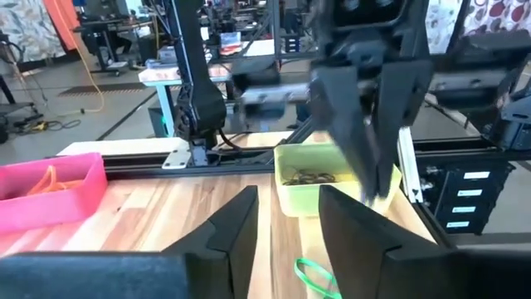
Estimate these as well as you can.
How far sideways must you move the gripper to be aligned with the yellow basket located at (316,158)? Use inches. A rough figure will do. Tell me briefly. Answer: 3 inches to the right or so.
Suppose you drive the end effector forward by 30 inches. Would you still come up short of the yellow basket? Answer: no
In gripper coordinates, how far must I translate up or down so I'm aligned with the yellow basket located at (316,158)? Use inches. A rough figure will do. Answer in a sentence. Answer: It's 5 inches down in the gripper's frame.
